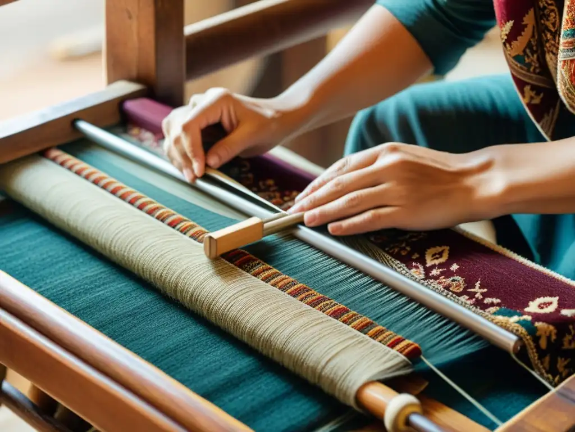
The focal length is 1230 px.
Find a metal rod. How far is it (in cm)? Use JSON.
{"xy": [316, 241], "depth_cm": 113.9}
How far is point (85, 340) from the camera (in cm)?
100.0
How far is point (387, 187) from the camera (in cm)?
115.8
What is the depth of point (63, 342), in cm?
100.8
